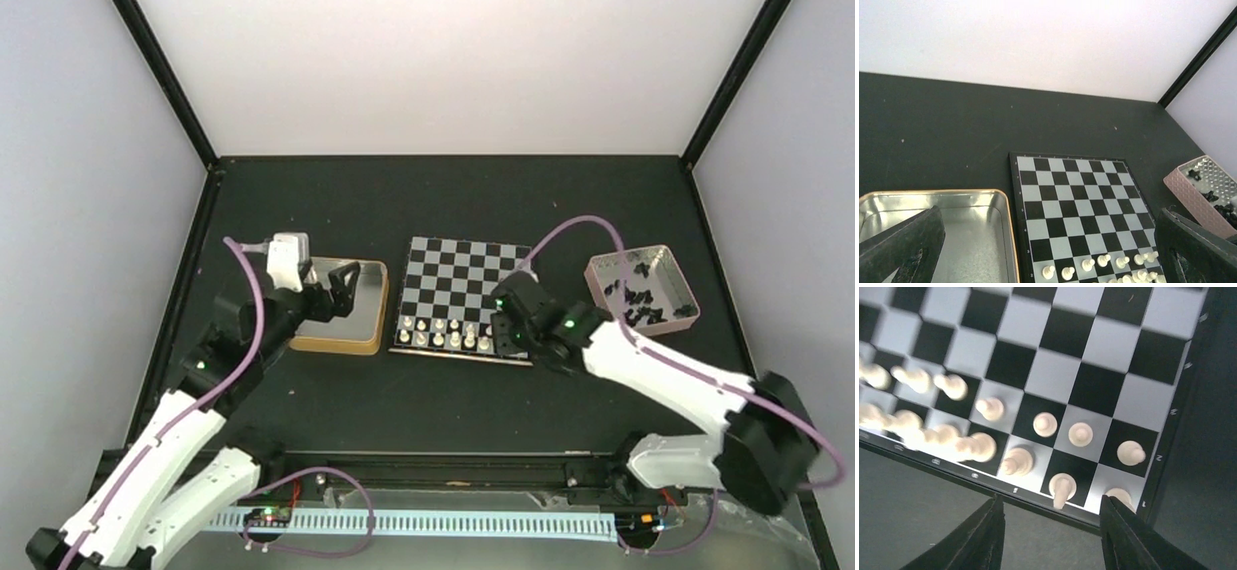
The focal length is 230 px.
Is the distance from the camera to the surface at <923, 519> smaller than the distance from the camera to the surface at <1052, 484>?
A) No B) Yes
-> A
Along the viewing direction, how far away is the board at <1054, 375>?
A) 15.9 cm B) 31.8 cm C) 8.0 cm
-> A
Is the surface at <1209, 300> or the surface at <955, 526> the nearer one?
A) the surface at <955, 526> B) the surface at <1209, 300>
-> B
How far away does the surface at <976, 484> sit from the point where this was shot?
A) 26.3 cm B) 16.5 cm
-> B
